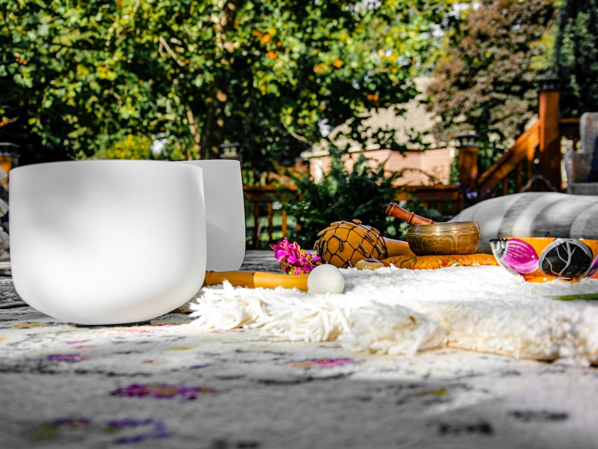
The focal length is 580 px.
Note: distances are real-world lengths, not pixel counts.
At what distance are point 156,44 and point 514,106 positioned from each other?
10.7 metres

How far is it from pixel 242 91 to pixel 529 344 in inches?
191

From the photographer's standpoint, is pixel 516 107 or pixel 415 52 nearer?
pixel 415 52

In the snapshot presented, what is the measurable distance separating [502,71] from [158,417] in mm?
14160

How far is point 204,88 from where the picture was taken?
5.42 meters

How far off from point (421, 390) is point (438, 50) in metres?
13.8

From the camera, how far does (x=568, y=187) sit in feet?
14.6

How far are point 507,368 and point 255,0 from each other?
16.4 feet

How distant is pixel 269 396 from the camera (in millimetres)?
724

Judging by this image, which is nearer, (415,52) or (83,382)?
(83,382)

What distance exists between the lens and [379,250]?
226 centimetres

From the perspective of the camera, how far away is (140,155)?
40.8 feet

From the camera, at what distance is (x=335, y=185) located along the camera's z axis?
13.3 ft

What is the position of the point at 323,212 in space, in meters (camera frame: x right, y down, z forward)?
(0.17, -0.08, 3.93)

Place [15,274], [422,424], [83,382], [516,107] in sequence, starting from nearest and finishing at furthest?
[422,424] < [83,382] < [15,274] < [516,107]

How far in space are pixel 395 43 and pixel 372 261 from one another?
11.0ft

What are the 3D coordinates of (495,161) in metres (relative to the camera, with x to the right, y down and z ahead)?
(2.25, -0.73, 6.56)

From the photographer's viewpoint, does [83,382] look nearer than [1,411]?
No

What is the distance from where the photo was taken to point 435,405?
2.20 feet

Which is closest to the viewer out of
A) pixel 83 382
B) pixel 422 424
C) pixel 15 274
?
pixel 422 424

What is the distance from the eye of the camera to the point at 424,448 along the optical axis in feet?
1.78

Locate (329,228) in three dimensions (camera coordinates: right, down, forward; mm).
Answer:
(117, 16, 2221)

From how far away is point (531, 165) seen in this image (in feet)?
16.7
